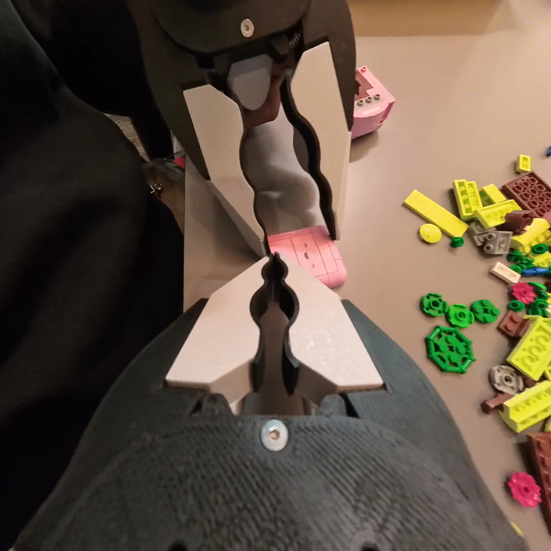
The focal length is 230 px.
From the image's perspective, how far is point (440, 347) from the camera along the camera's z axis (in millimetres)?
145

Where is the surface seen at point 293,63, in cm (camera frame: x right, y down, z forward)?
(1.0, -11.6, 12.7)

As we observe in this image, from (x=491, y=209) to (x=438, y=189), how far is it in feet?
0.13

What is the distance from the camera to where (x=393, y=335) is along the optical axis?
0.15 m

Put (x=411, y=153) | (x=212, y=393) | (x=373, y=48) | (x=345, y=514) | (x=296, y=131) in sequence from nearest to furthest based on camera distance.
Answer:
(x=345, y=514) < (x=212, y=393) < (x=296, y=131) < (x=411, y=153) < (x=373, y=48)

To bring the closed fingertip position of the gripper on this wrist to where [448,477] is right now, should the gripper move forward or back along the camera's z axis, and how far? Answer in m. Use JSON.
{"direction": "back", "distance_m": 0.105}

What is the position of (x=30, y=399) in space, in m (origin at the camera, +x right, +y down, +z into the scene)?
(-0.116, 0.058, 0.109)

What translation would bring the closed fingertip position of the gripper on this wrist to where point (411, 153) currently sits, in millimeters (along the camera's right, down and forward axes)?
(118, -92, 48)

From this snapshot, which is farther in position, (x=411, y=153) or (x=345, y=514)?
(x=411, y=153)

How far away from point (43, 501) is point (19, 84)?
253 millimetres

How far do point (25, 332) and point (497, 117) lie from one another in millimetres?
386

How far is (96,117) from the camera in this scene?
18.4 centimetres

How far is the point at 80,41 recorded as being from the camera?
21.0cm

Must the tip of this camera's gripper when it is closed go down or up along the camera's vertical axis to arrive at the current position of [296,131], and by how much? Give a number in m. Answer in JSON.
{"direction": "up", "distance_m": 0.086}

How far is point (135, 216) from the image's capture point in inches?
6.56

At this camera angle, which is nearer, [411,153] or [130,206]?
[130,206]

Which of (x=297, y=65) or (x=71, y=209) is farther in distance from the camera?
(x=71, y=209)

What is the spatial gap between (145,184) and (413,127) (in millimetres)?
243

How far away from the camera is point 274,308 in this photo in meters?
0.15

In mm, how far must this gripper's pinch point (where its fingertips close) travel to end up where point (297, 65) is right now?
97

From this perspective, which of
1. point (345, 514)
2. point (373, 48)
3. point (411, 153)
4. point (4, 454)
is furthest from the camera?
point (373, 48)

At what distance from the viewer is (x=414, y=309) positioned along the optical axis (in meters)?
0.16

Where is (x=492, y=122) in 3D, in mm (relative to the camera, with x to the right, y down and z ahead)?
(200, -142, 214)

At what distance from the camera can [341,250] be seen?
170mm

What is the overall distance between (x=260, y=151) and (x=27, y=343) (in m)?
0.20

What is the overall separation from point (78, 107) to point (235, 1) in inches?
6.08

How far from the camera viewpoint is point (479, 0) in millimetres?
277
